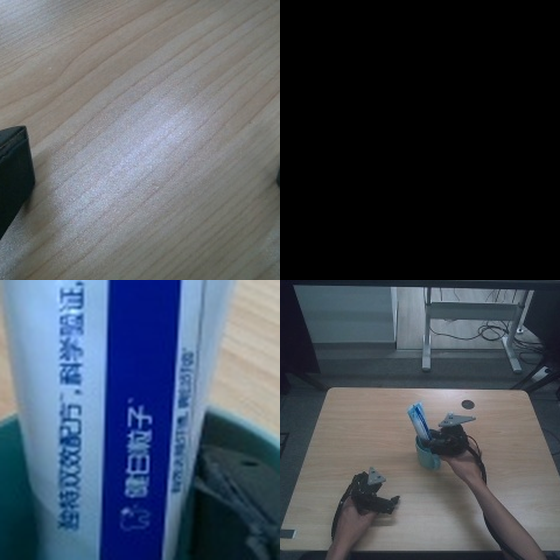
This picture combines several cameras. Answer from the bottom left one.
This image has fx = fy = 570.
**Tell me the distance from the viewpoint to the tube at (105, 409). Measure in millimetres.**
74

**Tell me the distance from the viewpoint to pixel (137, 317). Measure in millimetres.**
71

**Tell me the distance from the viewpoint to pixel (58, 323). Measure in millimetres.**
71

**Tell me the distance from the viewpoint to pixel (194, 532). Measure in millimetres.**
93

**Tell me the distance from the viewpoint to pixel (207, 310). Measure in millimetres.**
74

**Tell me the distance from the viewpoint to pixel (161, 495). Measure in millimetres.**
79

